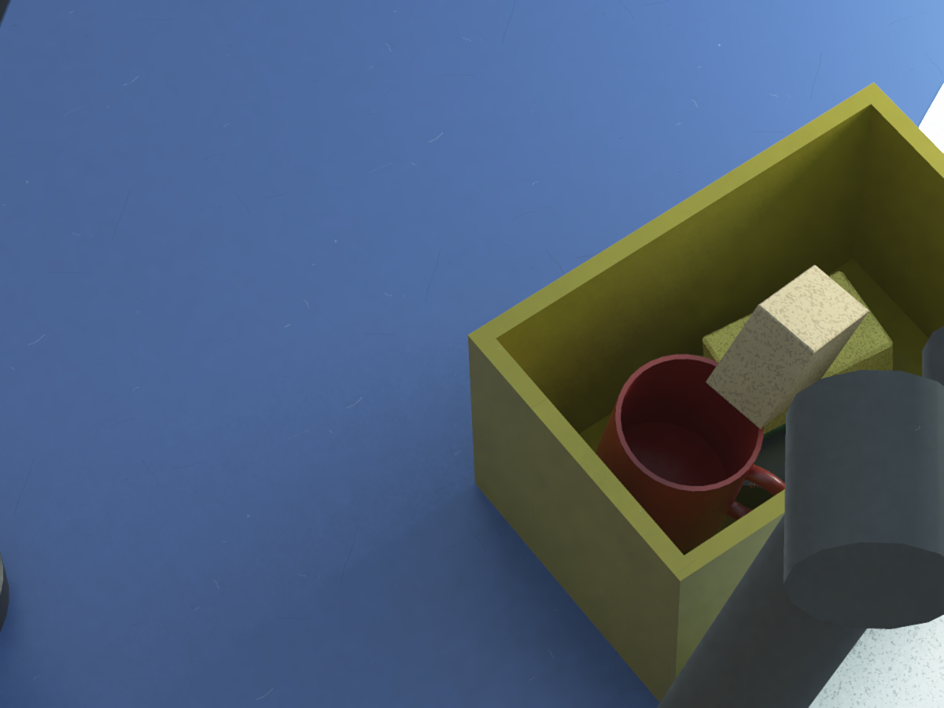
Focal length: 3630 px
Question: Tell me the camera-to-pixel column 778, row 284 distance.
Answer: 2.26 m.

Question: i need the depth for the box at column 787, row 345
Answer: 2.06 m.

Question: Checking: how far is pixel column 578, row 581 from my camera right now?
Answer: 2.16 m.

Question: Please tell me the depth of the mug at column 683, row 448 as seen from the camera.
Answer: 2.19 m.

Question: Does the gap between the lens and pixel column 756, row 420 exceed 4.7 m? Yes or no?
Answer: No.

